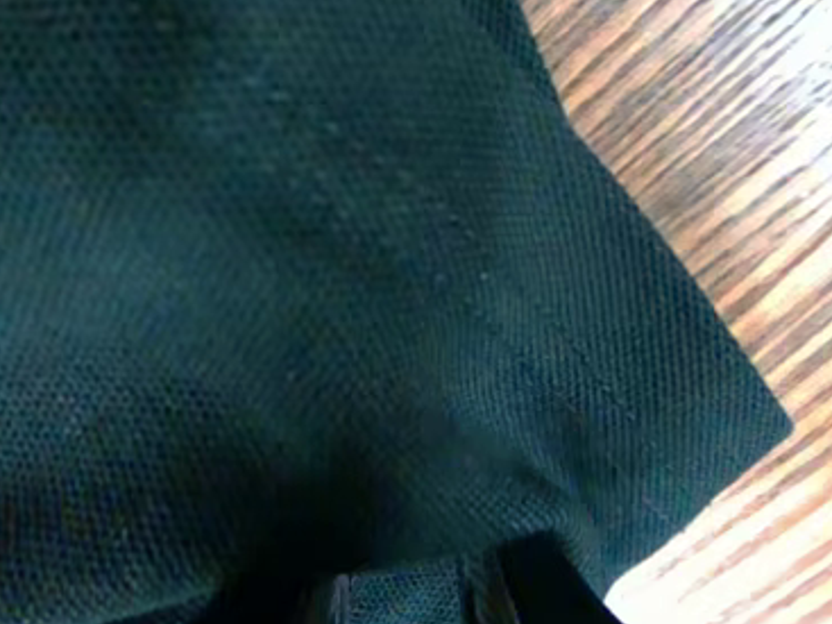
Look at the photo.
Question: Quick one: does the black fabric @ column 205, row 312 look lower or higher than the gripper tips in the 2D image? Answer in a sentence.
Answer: The black fabric @ column 205, row 312 is higher in the 2D image.

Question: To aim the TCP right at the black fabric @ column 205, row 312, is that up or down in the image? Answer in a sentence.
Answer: To face the black fabric @ column 205, row 312 head-on, the arm should shift in its camera frame up.

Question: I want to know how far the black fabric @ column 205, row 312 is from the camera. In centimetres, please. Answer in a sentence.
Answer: Along the camera's viewing axis, the black fabric @ column 205, row 312 is 7.8 cm out.

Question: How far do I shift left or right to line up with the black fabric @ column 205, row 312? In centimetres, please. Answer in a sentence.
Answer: I need to move sideways to line up with the black fabric @ column 205, row 312, and the move is 2.2 cm to the left.

